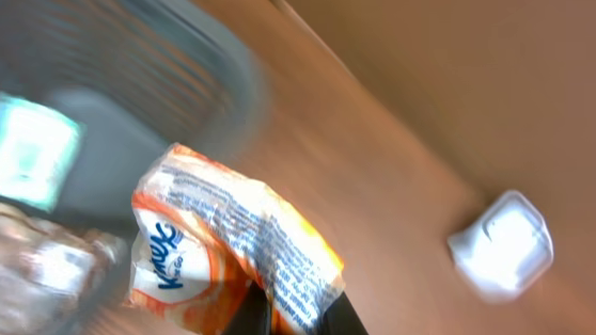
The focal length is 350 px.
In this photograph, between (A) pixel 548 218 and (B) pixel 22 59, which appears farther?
(A) pixel 548 218

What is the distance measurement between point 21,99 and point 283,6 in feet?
1.57

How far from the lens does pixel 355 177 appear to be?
60.4 centimetres

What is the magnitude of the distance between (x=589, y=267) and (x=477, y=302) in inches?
7.62

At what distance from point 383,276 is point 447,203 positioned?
19.6cm

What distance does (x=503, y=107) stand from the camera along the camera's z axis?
0.51m

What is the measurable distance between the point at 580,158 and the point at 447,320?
312mm

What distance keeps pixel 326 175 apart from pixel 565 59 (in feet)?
1.16

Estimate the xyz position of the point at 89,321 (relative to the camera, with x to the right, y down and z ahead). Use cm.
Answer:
(-25.4, 18.8, 41.2)

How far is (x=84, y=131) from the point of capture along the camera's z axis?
0.47 m

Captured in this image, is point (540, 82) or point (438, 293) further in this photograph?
point (438, 293)

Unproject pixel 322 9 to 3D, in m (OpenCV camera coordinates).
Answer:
(0.044, -0.294, 0.648)

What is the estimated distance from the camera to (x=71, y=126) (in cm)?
44.0

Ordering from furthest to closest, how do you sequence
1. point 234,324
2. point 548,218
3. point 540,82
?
1. point 548,218
2. point 540,82
3. point 234,324

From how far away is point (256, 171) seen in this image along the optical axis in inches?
21.85

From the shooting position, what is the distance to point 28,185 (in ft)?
1.29

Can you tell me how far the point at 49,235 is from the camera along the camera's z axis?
0.40 m

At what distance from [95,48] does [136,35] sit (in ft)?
0.23

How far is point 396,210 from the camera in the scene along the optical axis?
60.5cm

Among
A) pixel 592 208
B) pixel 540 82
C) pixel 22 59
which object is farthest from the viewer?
pixel 592 208

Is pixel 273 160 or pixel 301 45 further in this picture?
pixel 301 45

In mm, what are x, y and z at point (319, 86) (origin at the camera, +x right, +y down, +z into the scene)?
(40, -150, 650)

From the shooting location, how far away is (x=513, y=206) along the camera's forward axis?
579mm
